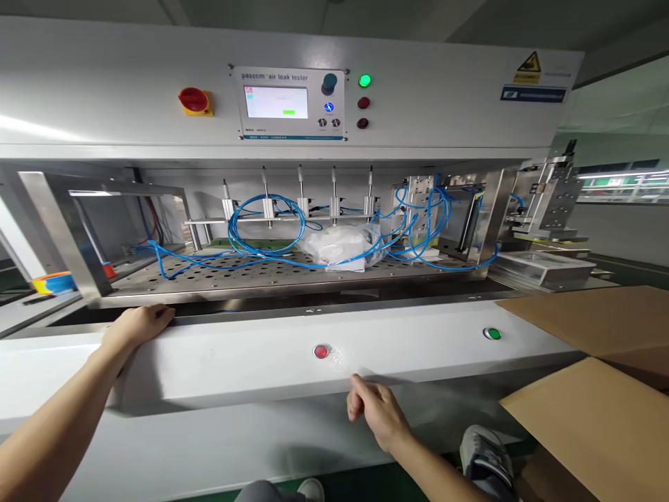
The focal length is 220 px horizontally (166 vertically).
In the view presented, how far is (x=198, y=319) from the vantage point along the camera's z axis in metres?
0.504

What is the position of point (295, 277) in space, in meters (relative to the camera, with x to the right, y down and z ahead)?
(-0.112, 0.102, 0.612)

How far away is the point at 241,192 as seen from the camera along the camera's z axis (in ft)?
4.772

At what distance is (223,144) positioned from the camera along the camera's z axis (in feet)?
1.812

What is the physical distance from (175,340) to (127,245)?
2.977 ft

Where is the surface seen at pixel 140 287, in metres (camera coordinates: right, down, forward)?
(-0.516, 0.131, 0.540)

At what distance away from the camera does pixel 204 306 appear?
101.3 cm

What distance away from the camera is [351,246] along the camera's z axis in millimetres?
707

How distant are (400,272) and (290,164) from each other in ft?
2.211

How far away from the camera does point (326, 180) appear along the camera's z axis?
1237 mm

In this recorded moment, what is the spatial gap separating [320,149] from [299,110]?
129mm

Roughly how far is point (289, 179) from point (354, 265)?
2.074ft

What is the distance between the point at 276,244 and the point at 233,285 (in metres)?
0.452

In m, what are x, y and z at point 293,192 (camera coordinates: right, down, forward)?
(-0.196, -0.372, 1.036)

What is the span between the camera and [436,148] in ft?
2.291

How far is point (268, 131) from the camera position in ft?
1.857

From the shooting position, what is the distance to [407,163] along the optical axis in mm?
1124

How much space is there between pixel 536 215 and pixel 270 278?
78.7cm
